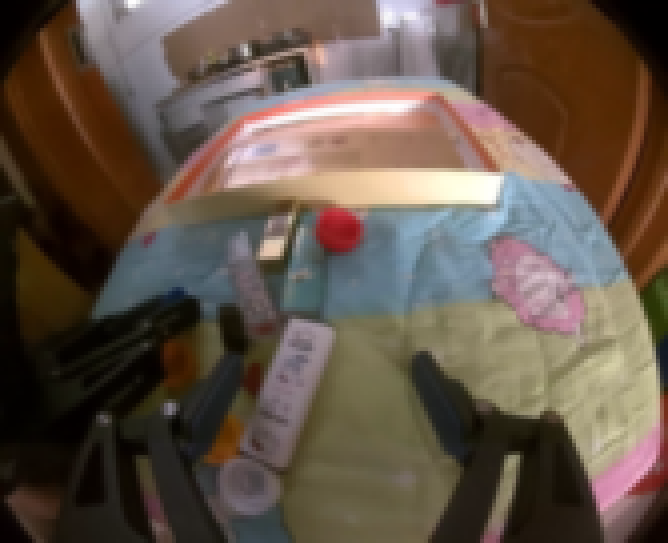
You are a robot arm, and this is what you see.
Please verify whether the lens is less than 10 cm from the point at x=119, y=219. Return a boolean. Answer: false
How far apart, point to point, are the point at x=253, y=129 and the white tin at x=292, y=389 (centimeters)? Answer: Around 39.0 cm, point to point.
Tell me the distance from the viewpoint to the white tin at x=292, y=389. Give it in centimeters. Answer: Roughly 11.5 cm from the viewpoint.
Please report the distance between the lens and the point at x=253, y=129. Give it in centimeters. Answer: 34.4 cm or so.
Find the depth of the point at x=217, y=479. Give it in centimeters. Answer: I'd say 9.3 cm.
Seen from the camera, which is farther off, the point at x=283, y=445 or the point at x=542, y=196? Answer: The point at x=542, y=196, by depth.
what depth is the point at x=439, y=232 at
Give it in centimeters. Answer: It's 16.1 cm away.
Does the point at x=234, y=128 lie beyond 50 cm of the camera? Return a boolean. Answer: false
